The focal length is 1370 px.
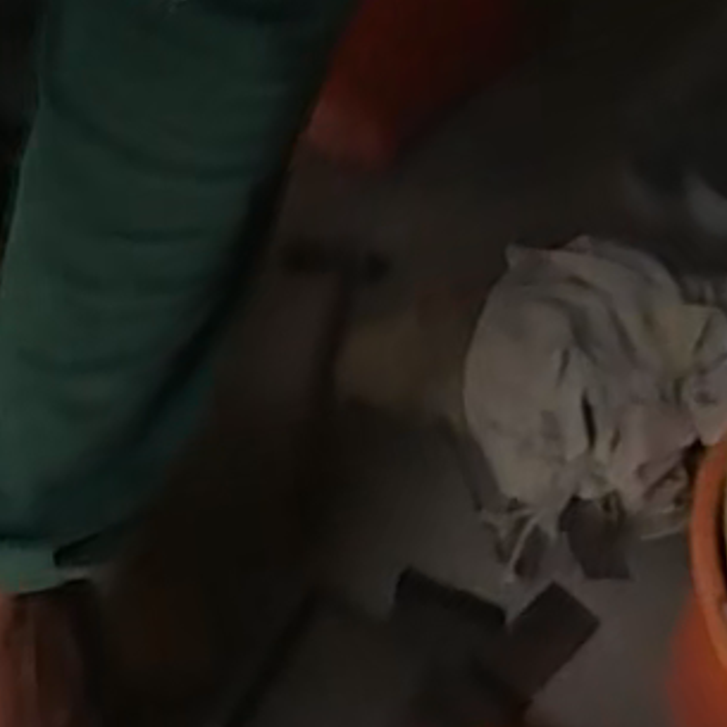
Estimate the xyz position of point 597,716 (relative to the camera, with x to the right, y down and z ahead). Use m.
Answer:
(0.167, 0.254, 1.015)

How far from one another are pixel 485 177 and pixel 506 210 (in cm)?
3.7

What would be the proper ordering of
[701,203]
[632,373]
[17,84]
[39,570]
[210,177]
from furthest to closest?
1. [701,203]
2. [632,373]
3. [17,84]
4. [39,570]
5. [210,177]

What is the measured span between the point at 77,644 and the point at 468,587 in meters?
0.57

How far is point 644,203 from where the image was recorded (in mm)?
1240

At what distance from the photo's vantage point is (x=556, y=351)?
3.097 ft

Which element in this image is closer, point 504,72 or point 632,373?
point 632,373

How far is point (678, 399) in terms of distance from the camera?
3.047 feet

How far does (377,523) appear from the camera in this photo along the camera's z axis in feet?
3.47

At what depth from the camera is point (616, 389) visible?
937 millimetres

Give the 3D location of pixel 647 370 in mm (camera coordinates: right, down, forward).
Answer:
(189, 4, 939)

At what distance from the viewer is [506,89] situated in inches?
47.57

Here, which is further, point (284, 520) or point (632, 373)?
point (284, 520)

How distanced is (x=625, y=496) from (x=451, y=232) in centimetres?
31.8

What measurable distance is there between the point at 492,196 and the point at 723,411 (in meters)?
0.35

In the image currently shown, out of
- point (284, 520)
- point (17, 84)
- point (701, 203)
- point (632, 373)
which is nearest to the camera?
point (17, 84)

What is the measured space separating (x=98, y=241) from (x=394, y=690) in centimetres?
62.2

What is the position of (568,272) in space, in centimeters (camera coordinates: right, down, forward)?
(14.6, -6.5, 99.9)

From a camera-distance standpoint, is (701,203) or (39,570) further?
(701,203)

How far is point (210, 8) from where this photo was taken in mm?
385

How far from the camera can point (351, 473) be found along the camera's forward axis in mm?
1075

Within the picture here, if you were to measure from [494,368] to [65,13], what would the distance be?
58.6 cm

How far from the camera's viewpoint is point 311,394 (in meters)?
1.10
